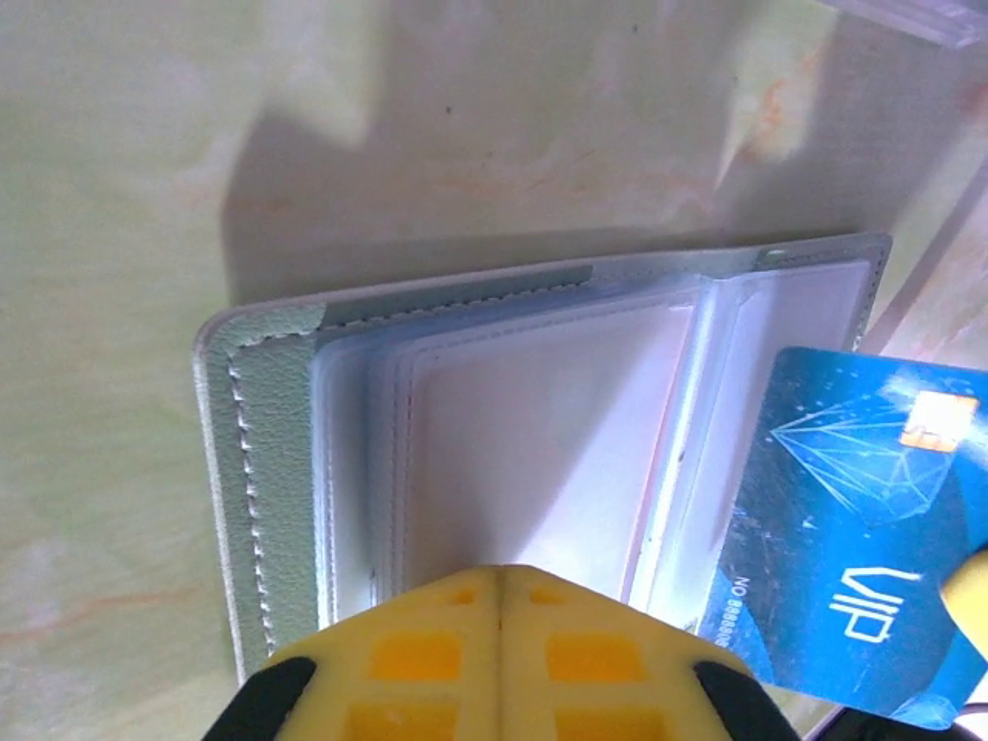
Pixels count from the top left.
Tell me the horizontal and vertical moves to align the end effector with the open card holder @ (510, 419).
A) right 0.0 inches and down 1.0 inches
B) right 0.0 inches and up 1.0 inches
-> B
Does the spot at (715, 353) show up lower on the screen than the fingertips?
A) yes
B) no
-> B
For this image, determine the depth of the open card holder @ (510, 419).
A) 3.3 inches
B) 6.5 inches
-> A
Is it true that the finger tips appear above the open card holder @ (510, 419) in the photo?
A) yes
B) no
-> B
